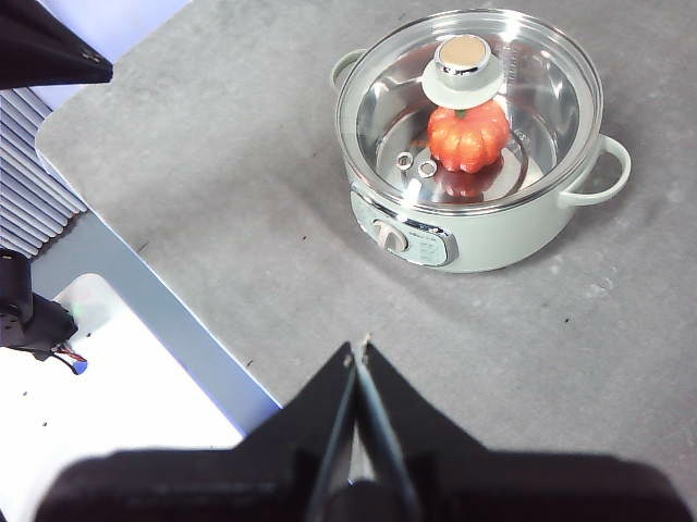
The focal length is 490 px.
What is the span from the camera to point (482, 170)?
1.661ft

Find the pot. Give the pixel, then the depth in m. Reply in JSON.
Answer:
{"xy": [478, 234], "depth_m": 0.429}

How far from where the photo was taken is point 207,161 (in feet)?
2.182

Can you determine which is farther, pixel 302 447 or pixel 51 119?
pixel 51 119

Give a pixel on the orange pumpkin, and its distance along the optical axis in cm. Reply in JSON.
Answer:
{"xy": [469, 134], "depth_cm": 47.3}

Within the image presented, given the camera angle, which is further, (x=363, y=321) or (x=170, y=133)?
(x=170, y=133)

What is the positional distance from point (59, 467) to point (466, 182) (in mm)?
511

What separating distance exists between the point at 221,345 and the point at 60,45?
33.5 centimetres

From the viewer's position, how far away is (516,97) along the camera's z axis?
1.687ft

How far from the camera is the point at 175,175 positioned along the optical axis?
663mm

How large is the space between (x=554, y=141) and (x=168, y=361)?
464 mm

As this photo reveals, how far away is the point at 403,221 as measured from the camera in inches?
17.17

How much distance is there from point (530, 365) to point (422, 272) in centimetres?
14.5

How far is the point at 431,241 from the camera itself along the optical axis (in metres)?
0.443

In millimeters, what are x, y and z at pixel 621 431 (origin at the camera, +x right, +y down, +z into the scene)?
(233, 152, 435)

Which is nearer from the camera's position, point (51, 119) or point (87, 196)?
point (87, 196)

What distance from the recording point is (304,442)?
8.1cm

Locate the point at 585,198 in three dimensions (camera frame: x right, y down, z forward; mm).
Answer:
(188, -50, 407)

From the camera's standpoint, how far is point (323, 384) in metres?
0.102
